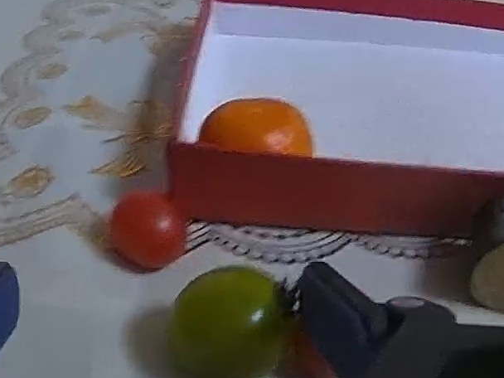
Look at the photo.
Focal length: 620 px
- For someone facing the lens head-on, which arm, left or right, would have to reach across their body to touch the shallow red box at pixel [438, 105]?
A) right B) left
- A
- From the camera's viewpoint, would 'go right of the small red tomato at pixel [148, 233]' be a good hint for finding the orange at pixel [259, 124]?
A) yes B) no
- A
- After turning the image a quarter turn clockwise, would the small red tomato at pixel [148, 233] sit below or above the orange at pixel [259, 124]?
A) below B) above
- B
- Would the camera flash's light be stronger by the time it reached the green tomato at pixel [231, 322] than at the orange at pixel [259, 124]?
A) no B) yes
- B
